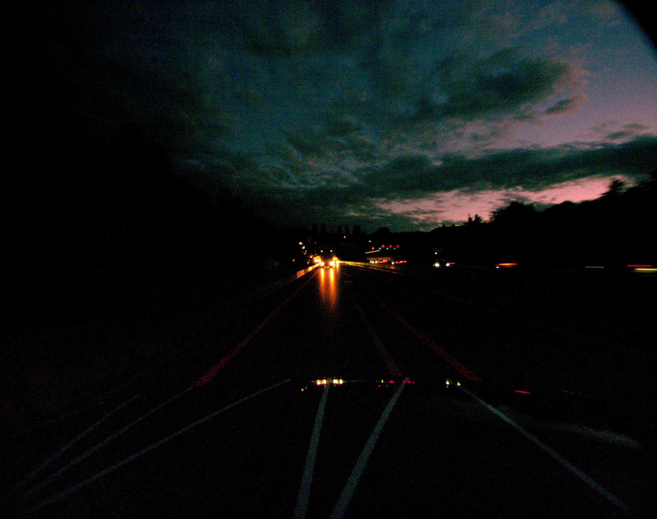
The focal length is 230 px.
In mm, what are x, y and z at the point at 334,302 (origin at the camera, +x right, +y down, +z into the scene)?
(165, 1557, 8848)

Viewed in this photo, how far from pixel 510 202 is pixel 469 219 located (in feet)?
42.6

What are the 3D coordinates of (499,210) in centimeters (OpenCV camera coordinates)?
(5003, -1508, 6789)

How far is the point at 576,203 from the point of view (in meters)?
47.5

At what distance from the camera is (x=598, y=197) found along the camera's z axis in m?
38.9

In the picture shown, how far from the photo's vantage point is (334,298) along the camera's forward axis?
980 cm

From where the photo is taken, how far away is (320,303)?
8845 millimetres

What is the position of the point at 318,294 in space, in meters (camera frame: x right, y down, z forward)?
(-0.55, 1.56, 11.21)

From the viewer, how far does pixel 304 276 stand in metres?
23.0

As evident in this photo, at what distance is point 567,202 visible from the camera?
4774 centimetres

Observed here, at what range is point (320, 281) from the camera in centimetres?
1742

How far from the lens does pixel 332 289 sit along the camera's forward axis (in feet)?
41.5

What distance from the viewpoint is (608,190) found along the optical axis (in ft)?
124

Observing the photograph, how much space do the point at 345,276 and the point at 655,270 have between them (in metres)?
27.1

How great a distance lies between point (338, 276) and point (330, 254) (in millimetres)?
25003
